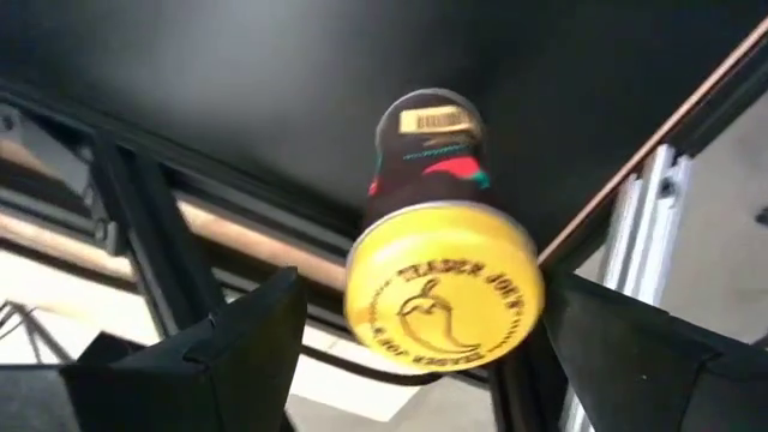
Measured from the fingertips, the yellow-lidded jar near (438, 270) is 2.4 centimeters away.
